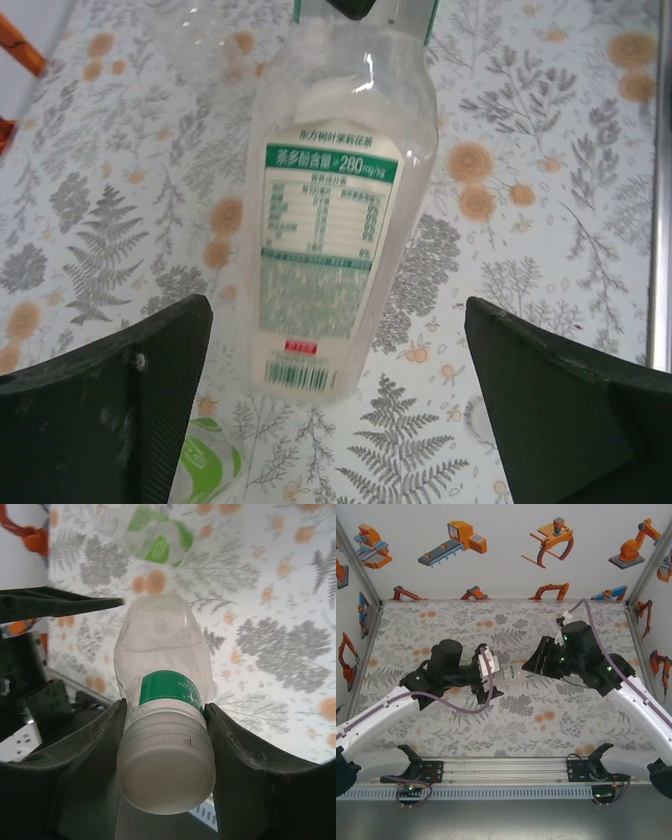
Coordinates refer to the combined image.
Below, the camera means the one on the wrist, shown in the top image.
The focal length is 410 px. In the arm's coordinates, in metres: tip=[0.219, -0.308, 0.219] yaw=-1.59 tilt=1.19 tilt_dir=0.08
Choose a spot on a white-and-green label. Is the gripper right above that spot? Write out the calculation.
White-and-green label: at (330, 210)
Going straight down, the gripper lands at: (335, 304)
Error right in the image ≈ 0.006 m
Error up in the image ≈ 0.023 m
Image right, in the arm's axes = (cos(yaw), sin(yaw)) = (cos(-1.59), sin(-1.59)) = (-0.019, -1.000)
Image up, in the arm's axes = (-sin(yaw), cos(yaw)) = (1.000, -0.019)
Move = error right · image right + error up · image up = 0.006 · (-0.019, -1.000) + 0.023 · (1.000, -0.019) = (0.023, -0.006) m
Goal = tip + move = (0.219, -0.308) + (0.023, -0.006) = (0.242, -0.314) m
Distance to move = √(0.023² + (-0.006)²) = 0.024 m
Lined up (within 0.02 m)? 0.024 ≥ 0.02, so no
